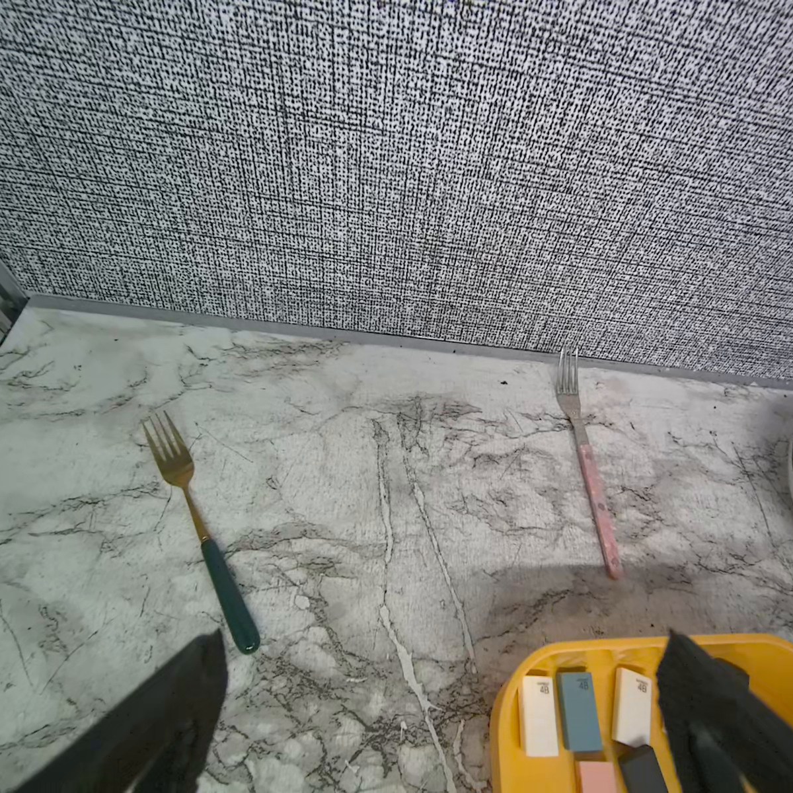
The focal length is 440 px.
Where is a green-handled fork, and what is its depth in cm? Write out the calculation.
Position in the image: (203, 543)
Edge pixels: (153, 413), (257, 648)
Size in pixels = sqrt((257 - 153)**2 + (648 - 413)**2) = 257 px
True size ~ 20.0 cm
Depth = focal length * true size / size in pixels = 440 * 20.0 / 257 = 34.2 cm
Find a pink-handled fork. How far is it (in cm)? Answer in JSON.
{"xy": [598, 507], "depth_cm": 39.5}
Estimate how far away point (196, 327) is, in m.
0.424
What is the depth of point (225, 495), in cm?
35.1
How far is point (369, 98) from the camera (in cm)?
31.7
